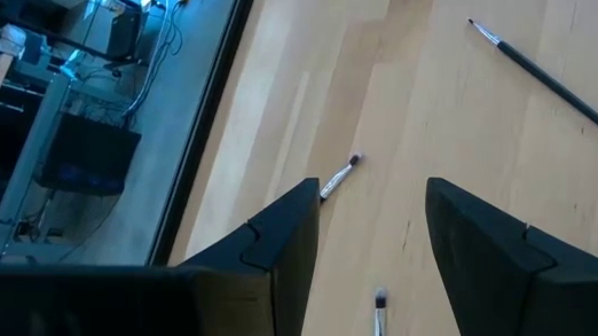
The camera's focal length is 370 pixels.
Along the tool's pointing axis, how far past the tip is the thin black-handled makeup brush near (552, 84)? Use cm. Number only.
14.4
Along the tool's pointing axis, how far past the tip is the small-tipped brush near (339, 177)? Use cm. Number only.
20.1
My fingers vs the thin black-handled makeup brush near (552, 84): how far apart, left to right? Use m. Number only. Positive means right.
+0.135
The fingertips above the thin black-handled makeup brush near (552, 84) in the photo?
no
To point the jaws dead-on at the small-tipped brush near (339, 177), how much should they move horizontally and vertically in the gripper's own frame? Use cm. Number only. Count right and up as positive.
[-0.4, -9.4]
